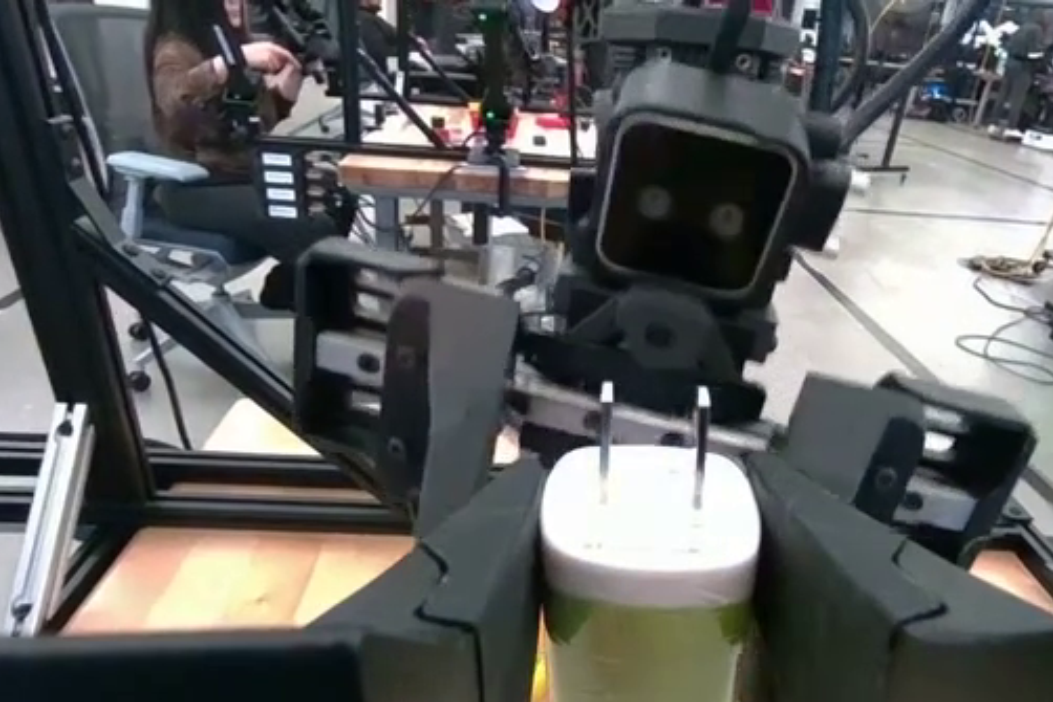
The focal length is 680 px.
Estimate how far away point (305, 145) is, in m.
1.676
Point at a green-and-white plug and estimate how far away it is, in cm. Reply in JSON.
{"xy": [649, 577], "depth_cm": 8.3}
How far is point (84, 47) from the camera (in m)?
1.930
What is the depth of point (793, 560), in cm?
8.1
